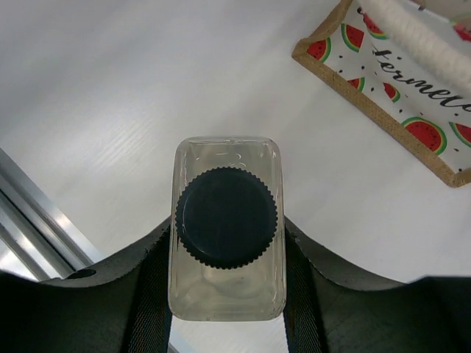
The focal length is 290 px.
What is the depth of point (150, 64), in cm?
31.8
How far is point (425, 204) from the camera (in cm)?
29.0
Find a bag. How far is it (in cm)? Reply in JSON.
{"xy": [397, 73], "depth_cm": 23.4}
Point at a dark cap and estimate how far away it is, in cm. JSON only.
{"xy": [227, 220], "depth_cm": 9.2}
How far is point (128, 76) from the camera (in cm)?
31.7
